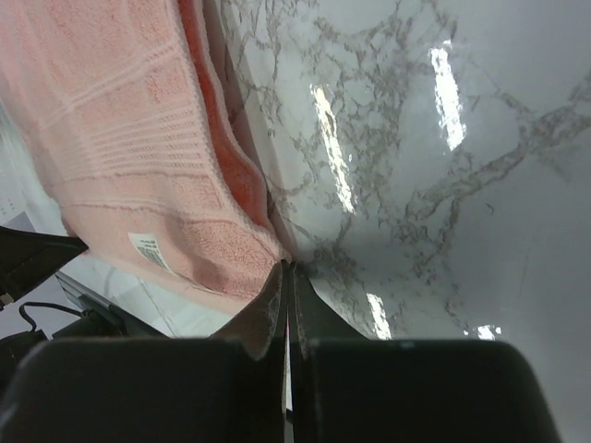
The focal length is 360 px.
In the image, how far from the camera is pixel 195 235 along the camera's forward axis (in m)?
0.188

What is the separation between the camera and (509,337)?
0.099 metres

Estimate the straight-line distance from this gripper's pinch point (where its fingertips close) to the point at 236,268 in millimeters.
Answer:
38

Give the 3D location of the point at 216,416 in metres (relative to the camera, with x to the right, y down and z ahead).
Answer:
(-0.007, 0.017, 0.031)

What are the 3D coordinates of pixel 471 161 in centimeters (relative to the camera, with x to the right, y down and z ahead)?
(4.3, -1.4, 8.6)

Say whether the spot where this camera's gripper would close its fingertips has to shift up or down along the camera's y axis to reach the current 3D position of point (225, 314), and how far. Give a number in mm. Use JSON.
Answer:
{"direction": "down", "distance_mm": 36}

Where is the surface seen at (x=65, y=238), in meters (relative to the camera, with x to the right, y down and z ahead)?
(-0.234, 0.017, 0.366)

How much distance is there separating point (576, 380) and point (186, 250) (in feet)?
0.574

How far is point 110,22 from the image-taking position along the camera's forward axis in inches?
6.27

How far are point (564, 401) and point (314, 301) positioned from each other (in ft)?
0.237

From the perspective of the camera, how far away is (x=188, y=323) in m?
0.286

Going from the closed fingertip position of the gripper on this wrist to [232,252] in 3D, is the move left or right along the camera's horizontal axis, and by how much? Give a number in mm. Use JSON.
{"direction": "left", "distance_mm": 27}

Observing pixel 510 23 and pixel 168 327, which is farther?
pixel 168 327

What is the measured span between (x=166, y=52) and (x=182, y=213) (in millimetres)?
79

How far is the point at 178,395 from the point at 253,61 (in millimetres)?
111

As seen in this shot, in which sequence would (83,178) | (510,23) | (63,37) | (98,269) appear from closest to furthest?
1. (510,23)
2. (63,37)
3. (83,178)
4. (98,269)

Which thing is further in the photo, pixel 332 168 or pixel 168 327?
pixel 168 327

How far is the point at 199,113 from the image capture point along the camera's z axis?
0.459 ft

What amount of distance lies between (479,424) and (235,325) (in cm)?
6.3

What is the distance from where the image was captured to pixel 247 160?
0.464ft

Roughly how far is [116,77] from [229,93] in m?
0.080

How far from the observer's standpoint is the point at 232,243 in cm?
16.6

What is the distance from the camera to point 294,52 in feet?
0.351

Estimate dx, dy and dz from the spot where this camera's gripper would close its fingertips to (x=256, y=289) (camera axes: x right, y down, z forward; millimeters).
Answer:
(-16, 11, 25)

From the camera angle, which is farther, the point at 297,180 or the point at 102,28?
the point at 102,28

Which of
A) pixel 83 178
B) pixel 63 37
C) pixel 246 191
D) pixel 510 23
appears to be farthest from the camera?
pixel 83 178

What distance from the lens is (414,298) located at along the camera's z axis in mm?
116
